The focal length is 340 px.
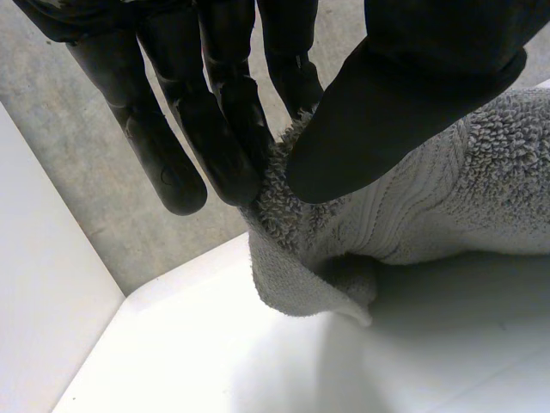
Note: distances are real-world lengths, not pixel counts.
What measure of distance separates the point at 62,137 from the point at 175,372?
1.638 feet

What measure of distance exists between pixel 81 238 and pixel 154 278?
155 mm

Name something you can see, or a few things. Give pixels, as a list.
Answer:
- towel (412, 207)

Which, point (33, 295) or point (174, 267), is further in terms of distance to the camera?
point (174, 267)

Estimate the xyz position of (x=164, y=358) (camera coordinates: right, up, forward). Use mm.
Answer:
(-125, -168, 378)

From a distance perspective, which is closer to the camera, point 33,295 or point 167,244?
point 33,295

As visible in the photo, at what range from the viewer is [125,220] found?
66.0cm

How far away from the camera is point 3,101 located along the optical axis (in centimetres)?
58.8

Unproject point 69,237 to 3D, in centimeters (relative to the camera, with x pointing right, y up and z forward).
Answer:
(-36.3, -4.9, 58.9)

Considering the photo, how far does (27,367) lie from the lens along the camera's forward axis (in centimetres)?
38.2

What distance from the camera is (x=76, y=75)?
0.600 metres

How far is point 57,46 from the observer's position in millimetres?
586

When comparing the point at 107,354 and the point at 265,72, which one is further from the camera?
the point at 265,72

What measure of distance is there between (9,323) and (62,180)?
0.317 meters

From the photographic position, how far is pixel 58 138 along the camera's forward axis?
615 mm

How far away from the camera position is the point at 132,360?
40.5 centimetres

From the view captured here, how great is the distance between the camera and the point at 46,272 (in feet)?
1.615

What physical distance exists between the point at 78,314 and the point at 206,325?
0.239 metres
